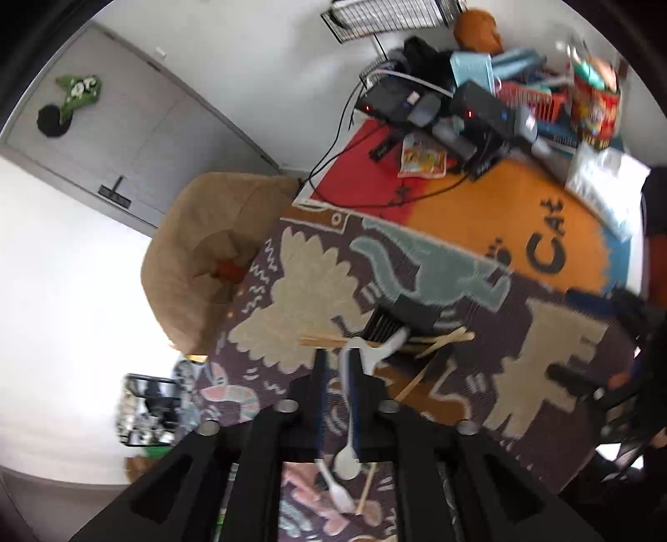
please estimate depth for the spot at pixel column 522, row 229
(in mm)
298 millimetres
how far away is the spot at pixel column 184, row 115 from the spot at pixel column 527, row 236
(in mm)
1721 millimetres
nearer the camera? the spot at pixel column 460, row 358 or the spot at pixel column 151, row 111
the spot at pixel column 460, row 358
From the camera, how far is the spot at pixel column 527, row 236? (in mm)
292 millimetres
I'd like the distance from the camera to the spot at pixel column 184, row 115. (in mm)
1073 millimetres
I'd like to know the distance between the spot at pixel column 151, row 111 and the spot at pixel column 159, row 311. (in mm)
1256 millimetres
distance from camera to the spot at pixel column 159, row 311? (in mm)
585 millimetres
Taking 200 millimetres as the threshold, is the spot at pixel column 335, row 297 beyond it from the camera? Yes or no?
yes
